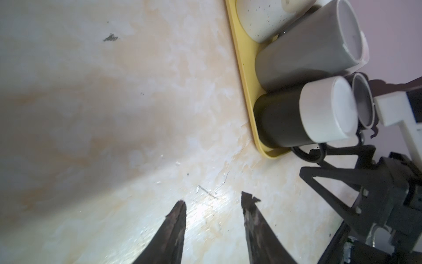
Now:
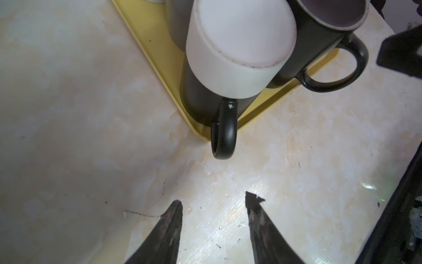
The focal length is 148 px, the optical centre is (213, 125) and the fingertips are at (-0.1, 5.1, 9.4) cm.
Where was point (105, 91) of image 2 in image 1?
[207, 85]
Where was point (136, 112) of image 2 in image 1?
[222, 112]
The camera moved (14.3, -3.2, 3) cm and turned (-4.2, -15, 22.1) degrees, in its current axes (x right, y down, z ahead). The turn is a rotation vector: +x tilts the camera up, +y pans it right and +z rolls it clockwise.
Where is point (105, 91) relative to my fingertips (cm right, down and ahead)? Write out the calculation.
In image 1: (207, 85)
Lens distortion: small
With the camera's turn undone = (207, 85) rotated by (4.2, 15, -22.1) degrees = (228, 71)
Disparity in x = 228 - 105 = 123 px
Pixels from centre = 228 - 213 = 15 px
Depth = (focal length · move right - pixels from centre · move ahead) / disparity = (148 · 14.3 - 15 · 3) / 123 = (2116.4 - 45) / 123 = 2071.4 / 123 = 16.8 cm
Right of the camera ≈ -12.3 cm
Down from the camera ≈ -3.7 cm
From the fingertips = (right, down, depth) - fingertips = (-12.3, -3.7, 16.8) - (-0.1, 5.1, 9.4) = (-12.2, -8.8, 7.4) cm
Is that point where the fingertips would close? no
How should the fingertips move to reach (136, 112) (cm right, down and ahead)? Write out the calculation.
In image 1: (222, 112)
Lens distortion: small
With the camera's turn undone = (222, 112) rotated by (4.2, 15, -22.1) degrees = (254, 90)
Disparity in x = 254 - 136 = 118 px
Pixels from centre = 254 - 213 = 41 px
Depth = (focal length · move right - pixels from centre · move ahead) / disparity = (148 · 14.3 - 41 · 3) / 118 = (2116.4 - 123) / 118 = 1993.4 / 118 = 16.9 cm
Right of the camera = (x - centre x) · depth / focal length = (136 - 213) · 16.9 / 148 = -8.8 cm
Down from the camera = (y - centre y) · depth / focal length = (112 - 125) · 16.9 / 148 = -1.5 cm
From the fingertips = (right, down, depth) - fingertips = (-8.8, -1.5, 16.9) - (-0.1, 5.1, 9.4) = (-8.7, -6.6, 7.5) cm
Is that point where the fingertips would close? no
